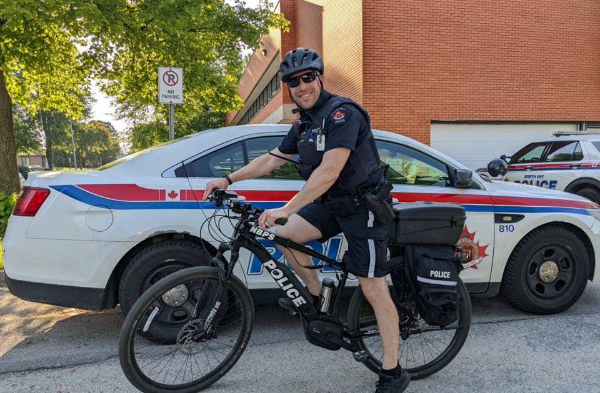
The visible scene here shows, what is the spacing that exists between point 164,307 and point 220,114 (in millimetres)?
29918

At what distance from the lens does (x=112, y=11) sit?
7.43 m

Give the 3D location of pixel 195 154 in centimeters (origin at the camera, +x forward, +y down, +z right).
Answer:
(327, -33, -80)

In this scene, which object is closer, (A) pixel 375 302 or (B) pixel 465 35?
(A) pixel 375 302

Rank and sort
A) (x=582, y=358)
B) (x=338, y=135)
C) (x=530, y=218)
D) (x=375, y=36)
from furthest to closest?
(x=375, y=36)
(x=530, y=218)
(x=582, y=358)
(x=338, y=135)

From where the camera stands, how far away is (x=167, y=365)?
2652 millimetres

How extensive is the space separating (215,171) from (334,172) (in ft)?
4.44

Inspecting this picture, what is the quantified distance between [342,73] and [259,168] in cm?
981

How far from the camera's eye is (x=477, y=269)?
3.57 meters

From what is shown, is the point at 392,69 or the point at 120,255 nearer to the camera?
the point at 120,255

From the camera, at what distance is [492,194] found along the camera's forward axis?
140 inches

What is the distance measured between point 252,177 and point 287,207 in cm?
68

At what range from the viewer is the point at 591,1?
11391 millimetres

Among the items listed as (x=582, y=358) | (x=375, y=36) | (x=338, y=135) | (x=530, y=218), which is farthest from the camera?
(x=375, y=36)

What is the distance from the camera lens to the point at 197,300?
2.45 meters

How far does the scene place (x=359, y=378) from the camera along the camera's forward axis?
2754mm

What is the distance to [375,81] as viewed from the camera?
10508mm

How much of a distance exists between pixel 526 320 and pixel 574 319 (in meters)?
0.41

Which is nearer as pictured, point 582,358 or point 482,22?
point 582,358

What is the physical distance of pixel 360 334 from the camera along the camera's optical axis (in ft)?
8.61

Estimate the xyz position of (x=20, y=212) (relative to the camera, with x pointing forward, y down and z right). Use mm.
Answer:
(3004, 110, -1969)

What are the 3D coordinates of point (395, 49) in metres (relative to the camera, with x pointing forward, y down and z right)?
(10.52, -3.62, 2.37)

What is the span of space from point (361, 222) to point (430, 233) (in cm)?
47
